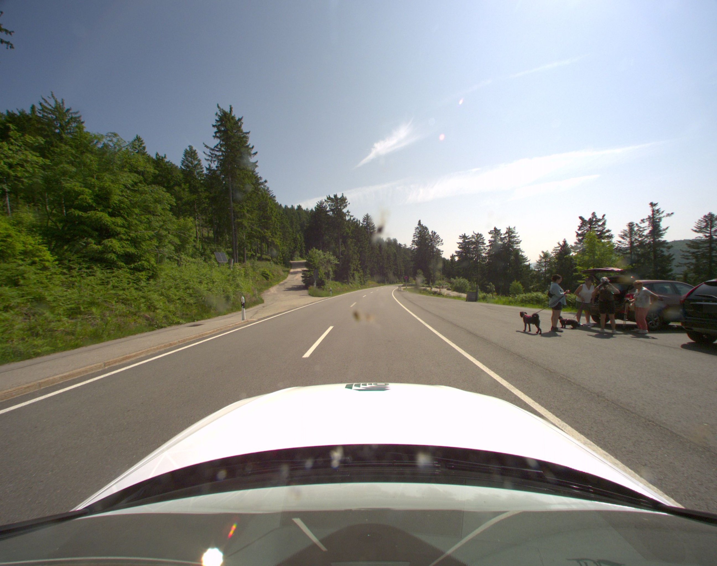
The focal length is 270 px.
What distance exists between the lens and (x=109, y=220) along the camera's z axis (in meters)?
10.9

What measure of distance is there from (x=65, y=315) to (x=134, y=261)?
499 cm

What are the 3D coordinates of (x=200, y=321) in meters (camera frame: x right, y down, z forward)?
(-7.66, 1.85, 12.59)

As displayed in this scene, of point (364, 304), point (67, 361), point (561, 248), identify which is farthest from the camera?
point (561, 248)

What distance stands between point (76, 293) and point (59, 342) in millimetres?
2458

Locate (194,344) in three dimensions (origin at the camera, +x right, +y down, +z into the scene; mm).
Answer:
(-4593, 1683, 7280)

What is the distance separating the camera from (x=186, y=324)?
1158cm

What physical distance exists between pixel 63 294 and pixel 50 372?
5268 mm

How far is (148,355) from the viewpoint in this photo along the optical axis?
6.06 metres

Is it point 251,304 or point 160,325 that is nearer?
point 160,325

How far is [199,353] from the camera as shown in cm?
620

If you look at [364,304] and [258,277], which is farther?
[258,277]

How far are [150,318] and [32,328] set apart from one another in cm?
340

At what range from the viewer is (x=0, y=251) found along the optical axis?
24.4ft

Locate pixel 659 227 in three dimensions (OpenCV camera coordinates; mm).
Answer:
(58221, -10478, 52846)

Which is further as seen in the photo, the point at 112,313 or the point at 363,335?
the point at 112,313

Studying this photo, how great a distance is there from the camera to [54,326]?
728 centimetres

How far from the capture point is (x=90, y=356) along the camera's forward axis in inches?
237

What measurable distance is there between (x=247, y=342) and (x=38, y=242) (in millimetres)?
8185

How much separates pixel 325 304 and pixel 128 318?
39.8 feet

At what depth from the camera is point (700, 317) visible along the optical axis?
20.8 feet

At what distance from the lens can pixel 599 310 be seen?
807 cm

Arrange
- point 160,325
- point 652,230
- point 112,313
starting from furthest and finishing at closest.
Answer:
point 652,230
point 160,325
point 112,313
